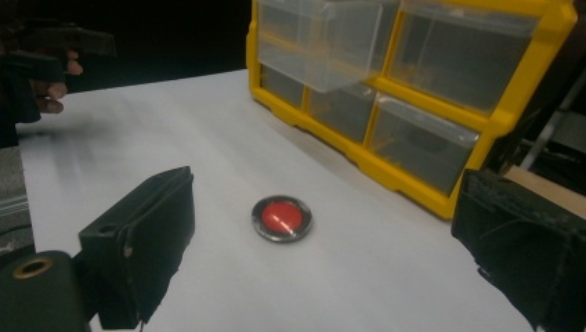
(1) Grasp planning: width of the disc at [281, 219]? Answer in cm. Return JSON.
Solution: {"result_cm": 5.8}
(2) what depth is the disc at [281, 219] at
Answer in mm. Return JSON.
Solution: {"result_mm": 300}
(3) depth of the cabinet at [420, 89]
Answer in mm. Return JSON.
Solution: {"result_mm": 306}
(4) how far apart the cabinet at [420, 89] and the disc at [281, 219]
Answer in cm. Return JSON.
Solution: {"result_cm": 19.4}
